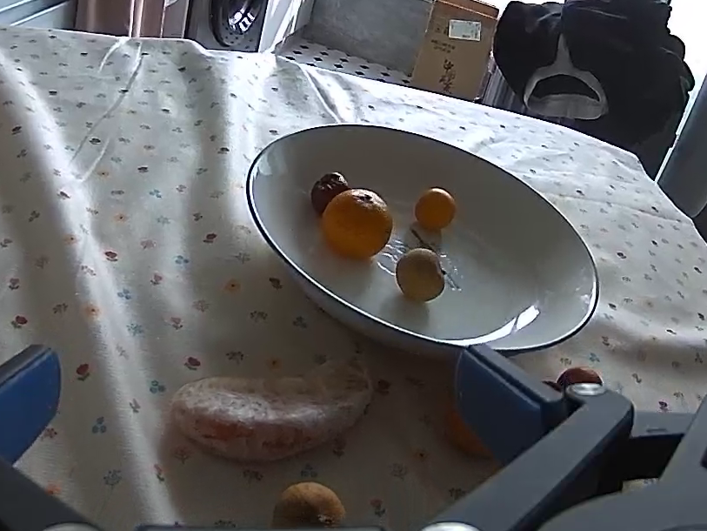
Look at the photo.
Question: When painting this scene from back to front, would the small brown fruit at 304,507 be painted after the small orange fruit at 357,224?
Answer: yes

Question: Scanning the photo from top to bottom, do you reach the small brown fruit at 304,507 after the small orange fruit at 357,224?
Answer: yes

